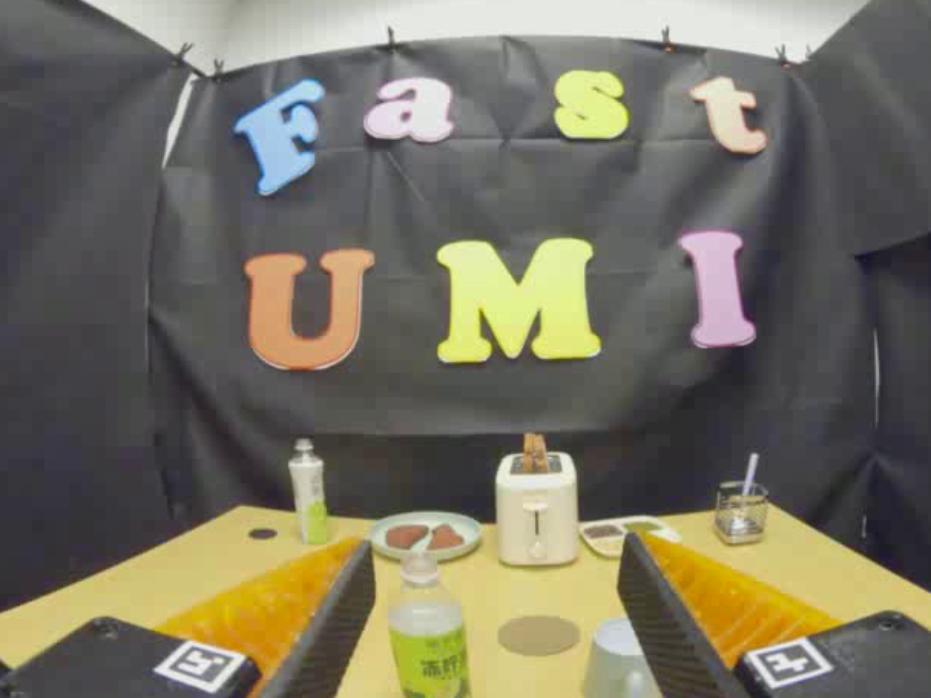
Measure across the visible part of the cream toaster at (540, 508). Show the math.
Physical span ≈ 12.1 cm
Edge pixels: (495, 510), (577, 507)
Span in pixels = √((577 − 495)² + (510 − 507)²) = 82 px
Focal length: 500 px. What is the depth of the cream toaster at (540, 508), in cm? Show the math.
Distance = focal length × physical span / span in pixels = 500 × 12.1 / 82 = 73.8 cm
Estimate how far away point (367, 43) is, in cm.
115.9
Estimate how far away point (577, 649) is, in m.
0.45
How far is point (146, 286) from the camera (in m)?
1.00
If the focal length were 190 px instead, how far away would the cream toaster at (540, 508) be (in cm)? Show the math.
Distance = focal length × physical span / span in pixels = 190 × 12.1 / 82 = 28.0 cm
